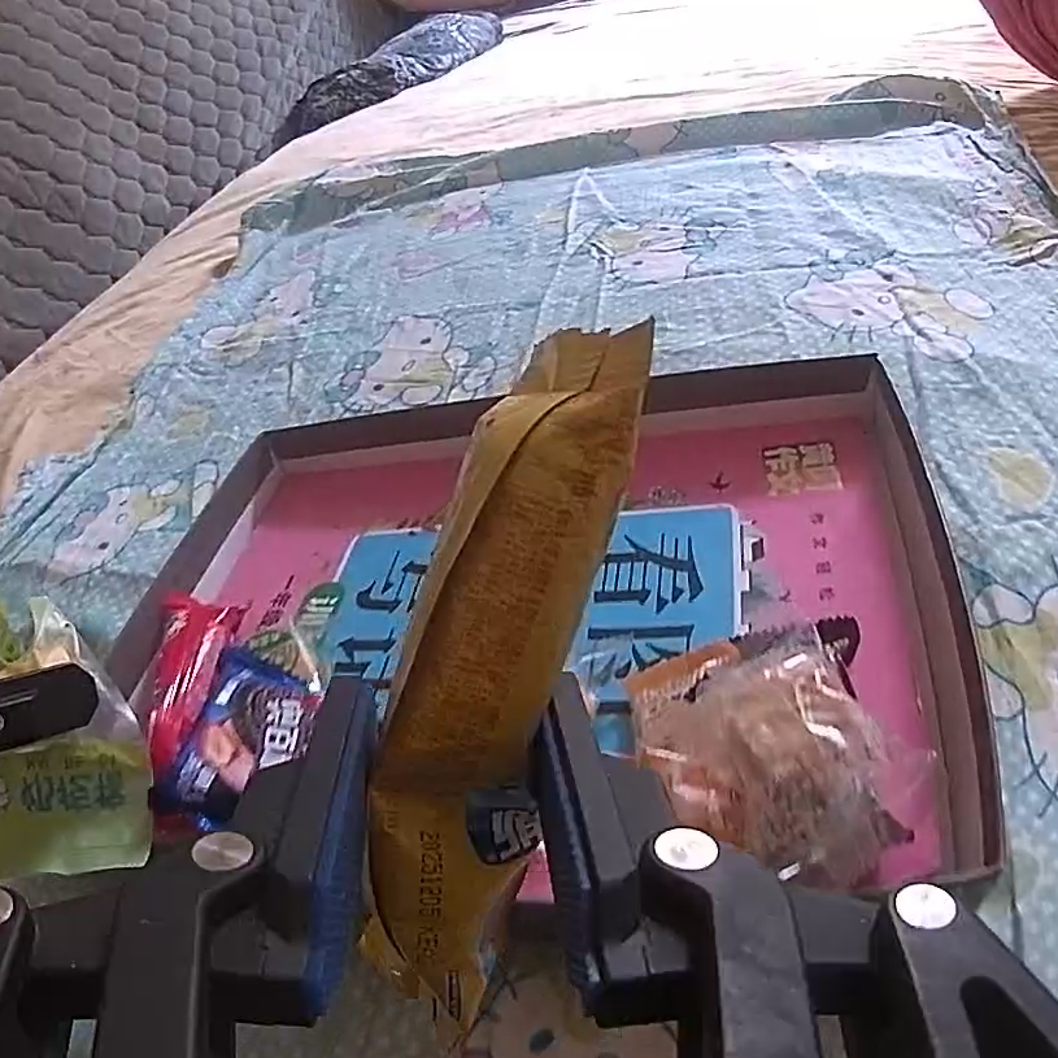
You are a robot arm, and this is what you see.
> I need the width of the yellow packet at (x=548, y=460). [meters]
about 0.021 m
